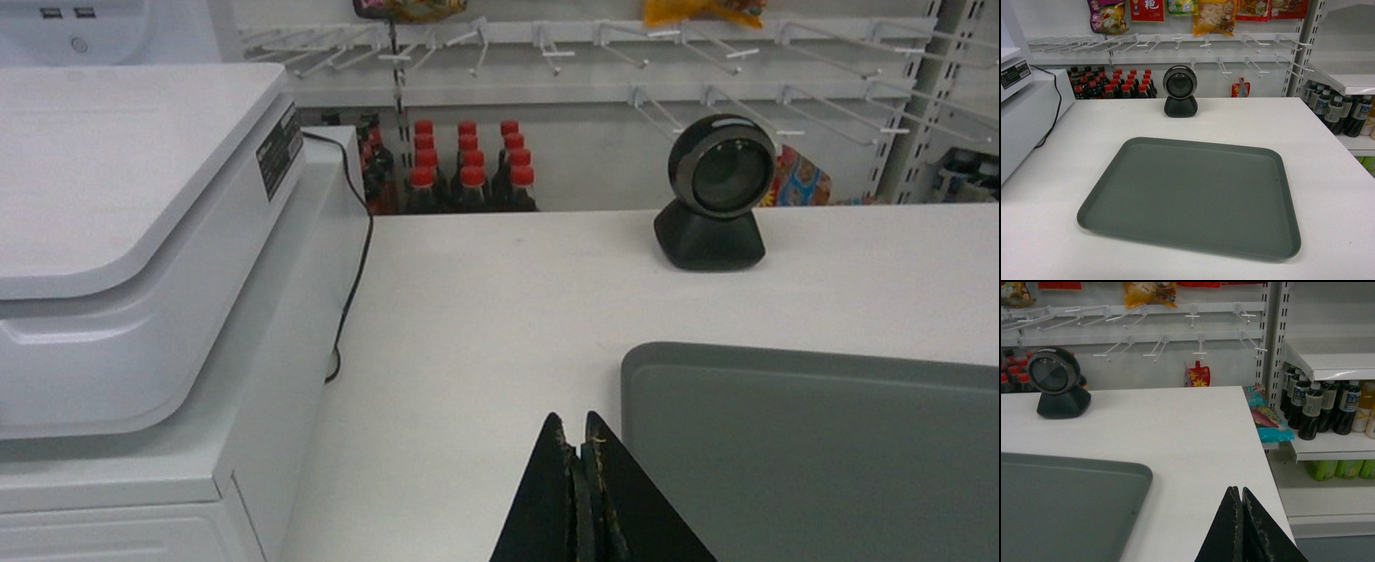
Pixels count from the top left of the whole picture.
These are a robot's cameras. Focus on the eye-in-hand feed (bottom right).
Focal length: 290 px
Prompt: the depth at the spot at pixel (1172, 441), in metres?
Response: Estimated at 0.511 metres.

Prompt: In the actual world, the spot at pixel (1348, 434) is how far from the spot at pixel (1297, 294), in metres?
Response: I'd say 0.526 metres.

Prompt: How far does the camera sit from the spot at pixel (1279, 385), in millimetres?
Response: Depth: 1149 millimetres.

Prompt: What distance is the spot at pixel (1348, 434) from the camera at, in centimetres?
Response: Estimated at 99.8 centimetres.

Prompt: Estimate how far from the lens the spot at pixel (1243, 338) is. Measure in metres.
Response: Its depth is about 1.065 metres.

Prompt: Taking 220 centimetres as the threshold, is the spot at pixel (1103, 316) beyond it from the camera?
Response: nope

